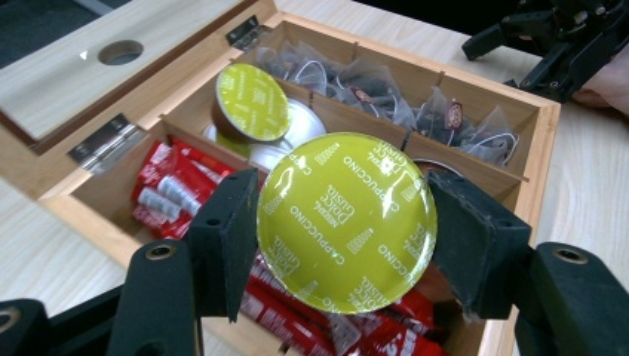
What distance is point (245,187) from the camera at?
roughly 8.7 centimetres
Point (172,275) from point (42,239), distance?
roughly 25.0 centimetres
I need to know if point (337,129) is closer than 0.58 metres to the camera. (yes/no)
yes
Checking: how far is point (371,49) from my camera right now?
roughly 25.0 centimetres
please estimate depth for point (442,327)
roughly 17.9 centimetres
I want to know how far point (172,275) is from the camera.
roughly 5.9 centimetres
